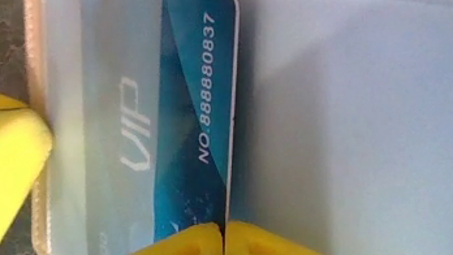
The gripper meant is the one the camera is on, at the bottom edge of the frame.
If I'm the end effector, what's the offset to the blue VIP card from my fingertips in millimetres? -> 14 mm to the left, 31 mm up and 25 mm forward to get there.
